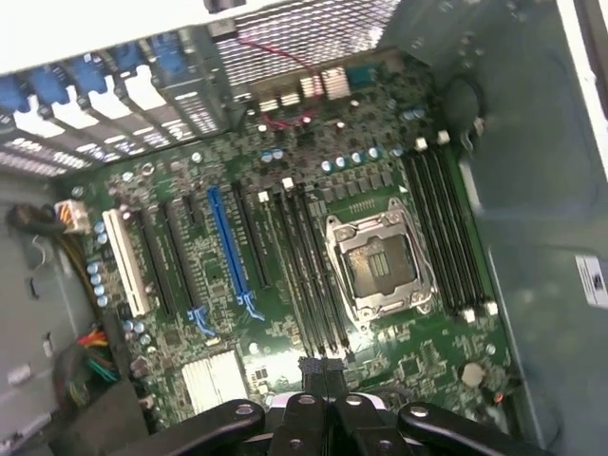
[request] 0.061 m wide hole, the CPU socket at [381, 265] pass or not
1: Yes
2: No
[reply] 2: No
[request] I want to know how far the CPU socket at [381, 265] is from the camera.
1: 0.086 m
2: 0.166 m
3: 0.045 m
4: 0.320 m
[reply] 4: 0.320 m
